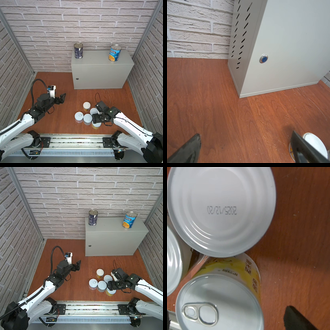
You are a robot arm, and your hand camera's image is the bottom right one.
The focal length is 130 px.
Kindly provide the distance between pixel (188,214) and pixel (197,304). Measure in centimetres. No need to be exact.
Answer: around 7 cm
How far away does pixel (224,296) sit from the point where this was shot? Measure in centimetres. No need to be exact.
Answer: around 11 cm
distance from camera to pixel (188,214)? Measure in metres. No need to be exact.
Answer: around 0.09 m
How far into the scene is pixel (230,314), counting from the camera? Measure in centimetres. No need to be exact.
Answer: around 11 cm
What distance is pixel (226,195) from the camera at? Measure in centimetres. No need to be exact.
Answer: around 9 cm
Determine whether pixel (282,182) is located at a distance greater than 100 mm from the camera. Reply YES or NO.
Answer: YES
